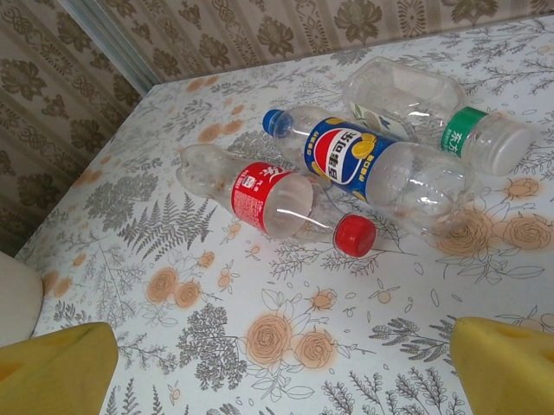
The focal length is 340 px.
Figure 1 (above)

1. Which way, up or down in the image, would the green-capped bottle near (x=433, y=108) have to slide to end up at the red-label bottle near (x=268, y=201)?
Down.
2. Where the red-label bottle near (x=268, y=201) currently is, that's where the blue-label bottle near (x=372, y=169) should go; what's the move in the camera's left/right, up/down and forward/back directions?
Left 79 millimetres / down 24 millimetres / forward 23 millimetres.
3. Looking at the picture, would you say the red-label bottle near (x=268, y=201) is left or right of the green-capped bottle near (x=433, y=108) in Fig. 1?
Left.
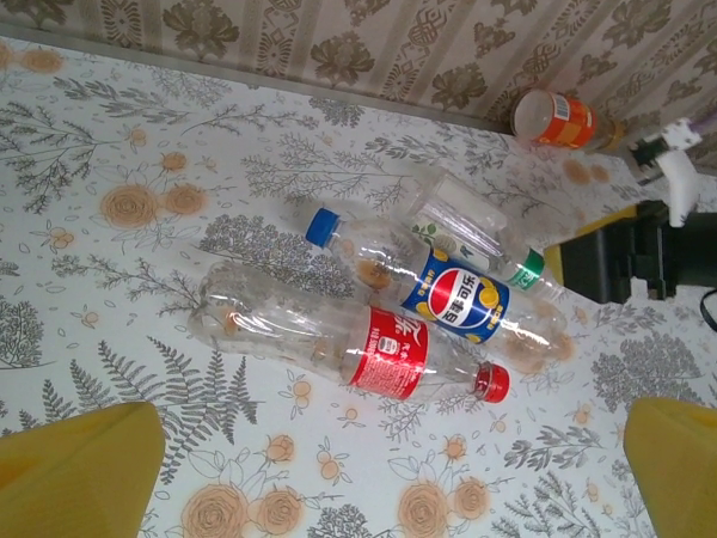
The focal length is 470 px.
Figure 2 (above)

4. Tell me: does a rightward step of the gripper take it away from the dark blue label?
No.
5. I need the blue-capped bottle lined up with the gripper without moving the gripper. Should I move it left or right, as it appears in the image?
Left.
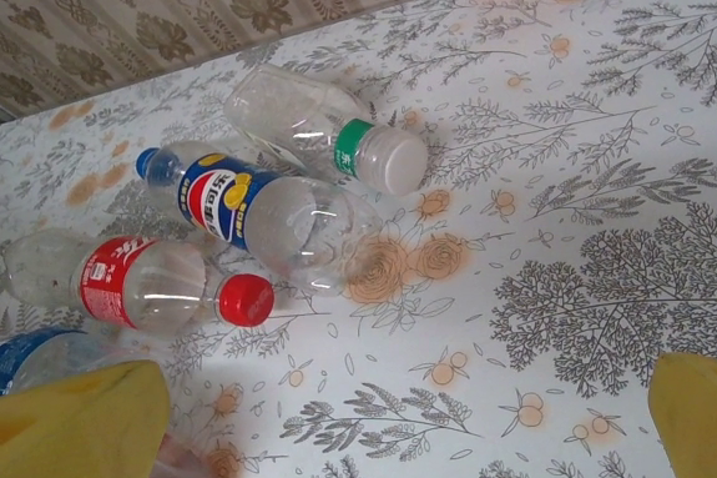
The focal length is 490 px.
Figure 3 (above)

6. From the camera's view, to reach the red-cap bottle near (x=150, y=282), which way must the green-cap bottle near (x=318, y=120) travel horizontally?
Left.
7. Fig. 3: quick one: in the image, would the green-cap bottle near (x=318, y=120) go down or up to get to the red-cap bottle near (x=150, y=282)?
Down.
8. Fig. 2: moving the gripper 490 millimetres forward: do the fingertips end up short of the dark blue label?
No.
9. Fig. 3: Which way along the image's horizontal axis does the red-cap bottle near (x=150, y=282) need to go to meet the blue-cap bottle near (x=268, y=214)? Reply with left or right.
Right.
